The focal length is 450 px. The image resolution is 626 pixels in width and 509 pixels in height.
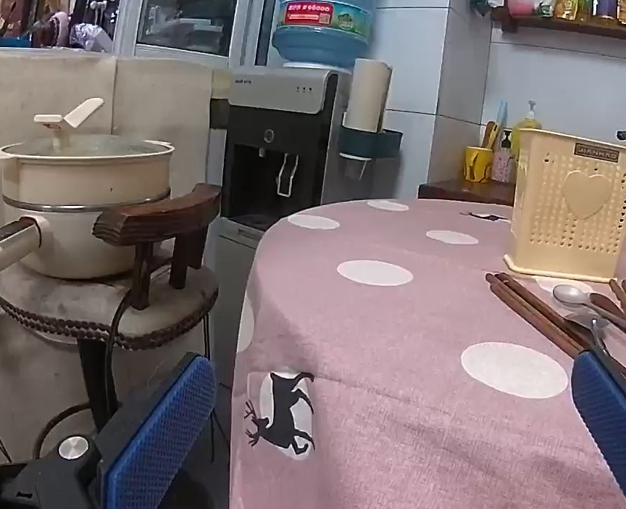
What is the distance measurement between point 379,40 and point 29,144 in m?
0.95

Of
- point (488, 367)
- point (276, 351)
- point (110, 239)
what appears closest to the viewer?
point (488, 367)

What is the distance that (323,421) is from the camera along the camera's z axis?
0.24 metres

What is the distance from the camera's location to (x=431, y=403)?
21.7 cm

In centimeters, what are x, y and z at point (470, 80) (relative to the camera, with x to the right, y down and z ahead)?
(46.7, -53.2, 121.7)

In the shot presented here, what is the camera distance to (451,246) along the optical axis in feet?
1.72

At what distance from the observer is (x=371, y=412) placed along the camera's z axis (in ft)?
0.74

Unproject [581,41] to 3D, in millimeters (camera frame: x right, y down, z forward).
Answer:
(835, -683, 1110)

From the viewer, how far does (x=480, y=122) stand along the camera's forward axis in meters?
1.36

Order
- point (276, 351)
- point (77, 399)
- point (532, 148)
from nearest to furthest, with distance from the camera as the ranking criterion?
point (276, 351), point (532, 148), point (77, 399)

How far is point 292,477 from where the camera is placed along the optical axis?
0.28 metres

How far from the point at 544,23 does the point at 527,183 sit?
1.08 m

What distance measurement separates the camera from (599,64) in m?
1.09

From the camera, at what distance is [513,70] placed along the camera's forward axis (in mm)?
1272

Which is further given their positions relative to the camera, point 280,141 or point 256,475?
point 280,141

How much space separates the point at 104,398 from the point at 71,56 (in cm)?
67.1

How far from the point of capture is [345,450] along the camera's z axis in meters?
0.22

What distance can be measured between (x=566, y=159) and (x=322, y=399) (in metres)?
0.34

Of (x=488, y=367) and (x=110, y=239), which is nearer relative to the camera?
(x=488, y=367)

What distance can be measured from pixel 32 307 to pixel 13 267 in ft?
0.32

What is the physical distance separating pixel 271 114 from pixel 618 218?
0.83m

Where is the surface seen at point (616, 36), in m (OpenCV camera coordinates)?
(0.913, -0.675, 1.012)

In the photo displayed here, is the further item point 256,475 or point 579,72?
point 579,72
